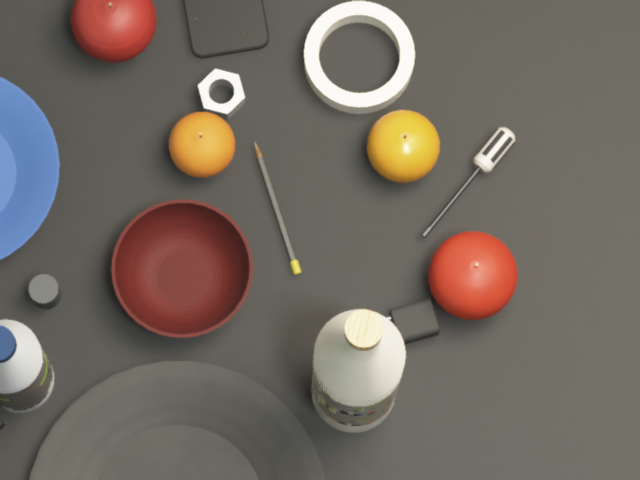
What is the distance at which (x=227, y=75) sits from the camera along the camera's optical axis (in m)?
2.243

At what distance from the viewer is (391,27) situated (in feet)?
7.386

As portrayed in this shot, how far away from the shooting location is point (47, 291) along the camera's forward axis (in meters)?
2.186

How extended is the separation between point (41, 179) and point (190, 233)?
145 millimetres

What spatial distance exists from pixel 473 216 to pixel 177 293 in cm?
28.0

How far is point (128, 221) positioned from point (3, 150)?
0.133m

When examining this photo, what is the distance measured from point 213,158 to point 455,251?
23.4 centimetres

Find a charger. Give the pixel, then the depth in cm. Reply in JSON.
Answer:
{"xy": [415, 321], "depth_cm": 218.9}

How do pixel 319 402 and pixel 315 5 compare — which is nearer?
pixel 319 402

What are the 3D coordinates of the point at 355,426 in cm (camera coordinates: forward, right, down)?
(215.5, 3.1, 16.5)

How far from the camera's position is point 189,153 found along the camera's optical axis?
7.198 ft

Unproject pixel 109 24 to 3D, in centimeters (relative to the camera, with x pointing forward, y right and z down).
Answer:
(220.0, -19.0, -19.4)

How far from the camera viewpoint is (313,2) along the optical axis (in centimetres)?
228.1

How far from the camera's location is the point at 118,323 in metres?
2.210

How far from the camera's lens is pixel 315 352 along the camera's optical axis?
2.015m

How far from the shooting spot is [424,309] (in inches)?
86.28
